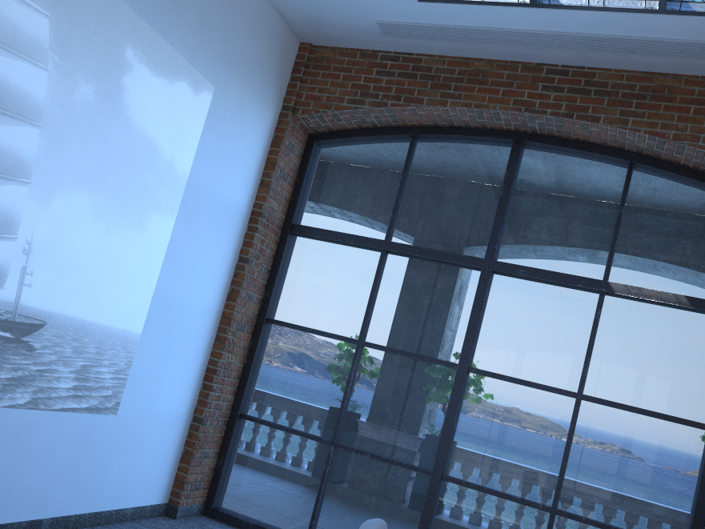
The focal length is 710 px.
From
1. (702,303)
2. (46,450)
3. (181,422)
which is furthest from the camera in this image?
(181,422)

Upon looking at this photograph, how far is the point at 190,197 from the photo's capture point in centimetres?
501

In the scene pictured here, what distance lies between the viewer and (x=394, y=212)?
5.89 m

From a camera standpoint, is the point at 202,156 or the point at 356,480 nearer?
the point at 202,156

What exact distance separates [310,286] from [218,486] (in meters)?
1.82

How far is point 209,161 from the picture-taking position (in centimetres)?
514

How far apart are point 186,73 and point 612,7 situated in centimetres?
273

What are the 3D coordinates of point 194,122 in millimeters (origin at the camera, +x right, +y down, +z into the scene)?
(-1085, -973, 4893)

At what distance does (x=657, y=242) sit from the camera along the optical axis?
5.21 m

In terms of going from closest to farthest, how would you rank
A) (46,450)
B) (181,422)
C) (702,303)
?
1. (46,450)
2. (702,303)
3. (181,422)

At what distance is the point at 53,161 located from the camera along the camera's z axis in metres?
3.81

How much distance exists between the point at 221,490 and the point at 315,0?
394 centimetres

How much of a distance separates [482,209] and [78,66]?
3.18 meters

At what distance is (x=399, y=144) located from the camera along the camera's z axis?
6067 mm

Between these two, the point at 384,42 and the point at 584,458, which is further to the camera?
the point at 384,42

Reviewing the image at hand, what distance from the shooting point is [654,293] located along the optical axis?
5.07m

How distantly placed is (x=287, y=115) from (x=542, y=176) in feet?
6.94

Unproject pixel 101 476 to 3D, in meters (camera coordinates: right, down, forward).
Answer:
(-1.67, 1.41, 4.63)

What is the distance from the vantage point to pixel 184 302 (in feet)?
16.9

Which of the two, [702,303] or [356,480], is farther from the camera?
[356,480]

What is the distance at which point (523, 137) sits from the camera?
18.5ft

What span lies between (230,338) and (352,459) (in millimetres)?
1369

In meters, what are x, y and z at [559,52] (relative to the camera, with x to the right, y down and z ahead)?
(1.47, -1.51, 5.14)
